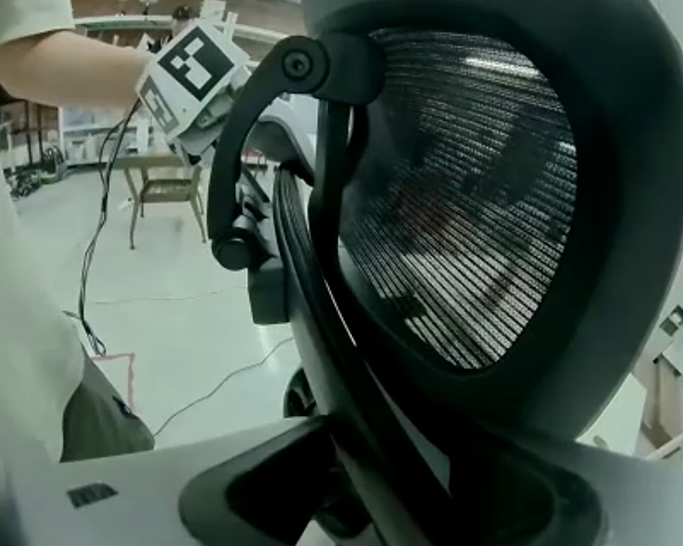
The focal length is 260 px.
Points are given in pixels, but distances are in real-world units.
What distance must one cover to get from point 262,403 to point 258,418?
2.82 inches

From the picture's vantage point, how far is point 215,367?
3.777 feet

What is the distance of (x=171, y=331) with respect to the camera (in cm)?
125.6

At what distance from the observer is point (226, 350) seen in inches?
48.82

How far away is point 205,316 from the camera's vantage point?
1.38 metres

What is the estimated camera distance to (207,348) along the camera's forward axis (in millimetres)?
1223

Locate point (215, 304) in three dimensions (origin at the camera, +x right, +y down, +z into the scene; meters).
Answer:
(-0.740, 0.175, 1.474)

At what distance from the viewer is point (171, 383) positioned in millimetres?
1040

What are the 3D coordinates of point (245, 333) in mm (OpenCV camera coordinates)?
(-521, 315, 1347)

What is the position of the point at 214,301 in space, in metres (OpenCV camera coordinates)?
(-0.758, 0.157, 1.491)

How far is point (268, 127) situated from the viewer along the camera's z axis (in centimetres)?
26.8

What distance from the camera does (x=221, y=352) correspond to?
122.6cm

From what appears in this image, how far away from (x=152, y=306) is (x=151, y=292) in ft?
0.42

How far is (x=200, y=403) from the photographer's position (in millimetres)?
996

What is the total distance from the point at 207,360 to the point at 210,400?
0.21 meters
